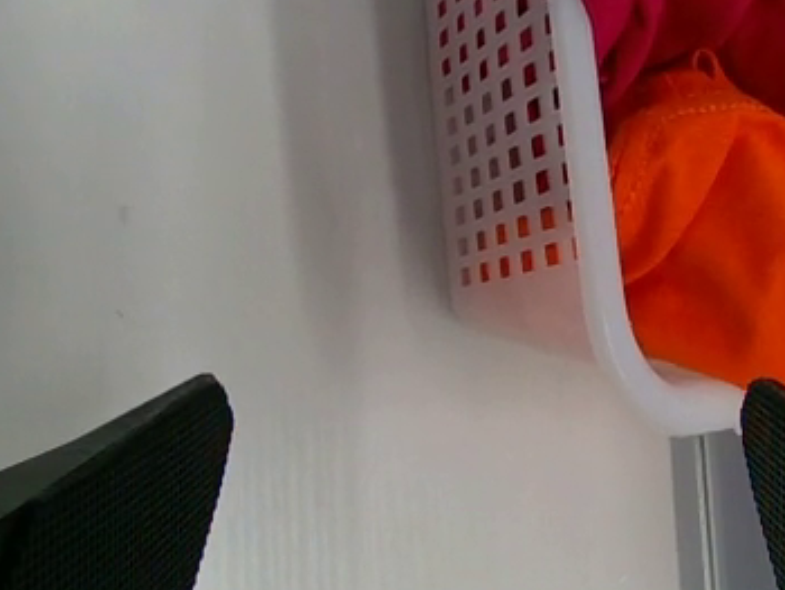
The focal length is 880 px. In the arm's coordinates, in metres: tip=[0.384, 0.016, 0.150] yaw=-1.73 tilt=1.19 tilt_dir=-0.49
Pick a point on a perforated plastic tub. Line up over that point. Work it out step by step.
Perforated plastic tub: at (528, 211)
Spot straight below the gripper: (185, 431)
Gap right in the image ≈ 0.072 m
Gap up in the image ≈ 0.063 m
Image right, in the arm's axes = (cos(yaw), sin(yaw)) = (cos(-1.73), sin(-1.73)) = (-0.159, -0.987)
Image up, in the arm's axes = (-sin(yaw), cos(yaw)) = (0.987, -0.159)
Move = gap right * image right + gap up * image up = 0.072 * (-0.159, -0.987) + 0.063 * (0.987, -0.159) = (0.051, -0.081) m
New position = tip + move = (0.384, 0.016) + (0.051, -0.081) = (0.435, -0.065) m
Distance to move = sqrt(0.051^2 + (-0.081)^2) = 0.096 m
Lined up to begin with (within 0.02 m)? 0.096 >= 0.02, so no
